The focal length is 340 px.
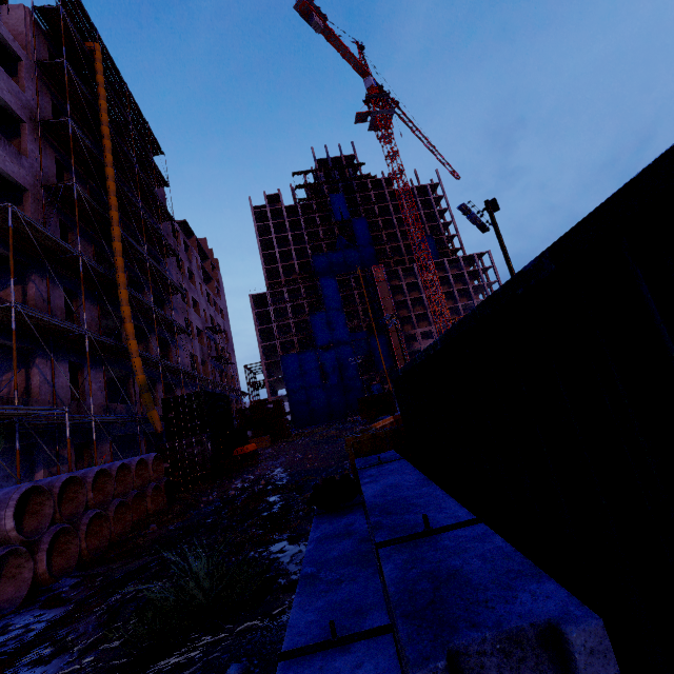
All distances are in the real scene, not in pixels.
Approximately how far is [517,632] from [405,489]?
1.78 meters

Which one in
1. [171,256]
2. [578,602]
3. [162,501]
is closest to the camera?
[578,602]

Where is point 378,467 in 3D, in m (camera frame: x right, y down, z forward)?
(0.49, 1.52, 3.95)

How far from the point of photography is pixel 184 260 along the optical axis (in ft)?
137

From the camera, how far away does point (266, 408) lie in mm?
43812

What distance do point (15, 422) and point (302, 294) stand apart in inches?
2698

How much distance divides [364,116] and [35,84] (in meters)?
75.0

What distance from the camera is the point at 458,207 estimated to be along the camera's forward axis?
60.1 feet

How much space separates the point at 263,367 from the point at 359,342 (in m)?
21.8

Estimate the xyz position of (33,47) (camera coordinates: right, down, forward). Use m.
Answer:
(-17.24, -16.41, 19.12)

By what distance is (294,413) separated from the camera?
70.2m

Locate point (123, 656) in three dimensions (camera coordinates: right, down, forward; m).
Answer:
(-2.72, 4.08, 4.30)

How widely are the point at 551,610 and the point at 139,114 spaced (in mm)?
41587

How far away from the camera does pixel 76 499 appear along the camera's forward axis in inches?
351

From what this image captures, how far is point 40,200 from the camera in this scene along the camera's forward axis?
17047 mm

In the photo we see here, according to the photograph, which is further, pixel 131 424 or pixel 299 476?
pixel 131 424

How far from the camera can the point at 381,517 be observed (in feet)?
7.38

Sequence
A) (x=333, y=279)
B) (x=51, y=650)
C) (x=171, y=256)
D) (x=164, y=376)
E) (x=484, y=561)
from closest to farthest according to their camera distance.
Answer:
1. (x=484, y=561)
2. (x=51, y=650)
3. (x=164, y=376)
4. (x=171, y=256)
5. (x=333, y=279)

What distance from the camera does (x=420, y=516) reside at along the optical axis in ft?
6.91

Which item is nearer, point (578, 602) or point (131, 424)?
point (578, 602)

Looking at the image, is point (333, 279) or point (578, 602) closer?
point (578, 602)

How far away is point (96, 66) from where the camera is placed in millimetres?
21875

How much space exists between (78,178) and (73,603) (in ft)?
77.7
